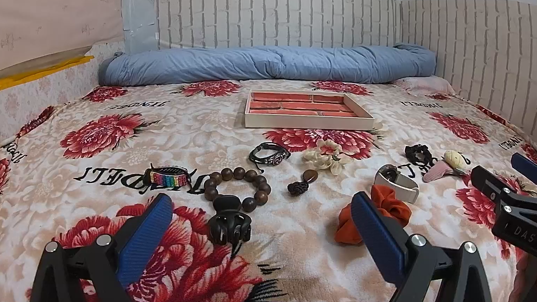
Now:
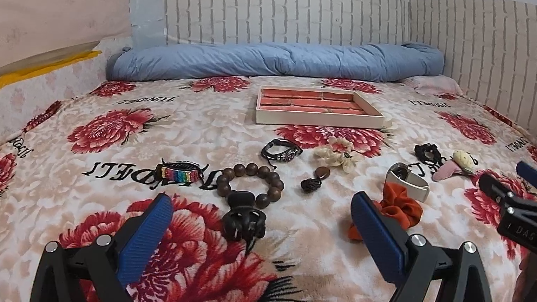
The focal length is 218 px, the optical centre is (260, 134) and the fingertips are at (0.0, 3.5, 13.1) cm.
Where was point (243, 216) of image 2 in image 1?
[228, 220]
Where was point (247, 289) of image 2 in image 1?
[232, 292]
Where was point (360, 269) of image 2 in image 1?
[347, 272]
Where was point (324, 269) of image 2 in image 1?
[310, 272]
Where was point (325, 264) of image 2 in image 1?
[310, 267]
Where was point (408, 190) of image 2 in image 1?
[396, 192]
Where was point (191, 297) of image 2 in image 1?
[177, 299]
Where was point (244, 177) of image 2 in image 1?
[232, 181]
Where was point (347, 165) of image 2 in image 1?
[335, 168]
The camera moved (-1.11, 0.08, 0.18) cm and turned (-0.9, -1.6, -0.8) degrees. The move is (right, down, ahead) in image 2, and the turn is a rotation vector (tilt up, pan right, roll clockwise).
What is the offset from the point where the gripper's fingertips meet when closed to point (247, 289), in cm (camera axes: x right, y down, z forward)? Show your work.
Match in image 1: (232, 292)
Lens distortion: too large to triangulate
Depth by eye: about 15.9 cm
Right of the camera: about -1.2 cm
Down from the camera: about 14.0 cm
Offset = (right, down, depth) - fingertips = (-1.2, 14.0, 15.9) - (0.0, 3.5, 13.1) = (-1.2, 10.5, 2.8) cm
Is that point where the fingertips would close? no
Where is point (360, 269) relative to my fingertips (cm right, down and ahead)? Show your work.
Match in image 1: (347, 272)
Lens distortion: too large to triangulate
Depth by eye: about 17.3 cm
Right of the camera: about 10.2 cm
Down from the camera: about 13.8 cm
Offset = (right, down, depth) - fingertips = (10.2, 13.8, 17.3) - (0.0, 3.5, 13.1) = (10.2, 10.3, 4.2) cm
Is that point where the fingertips would close? no
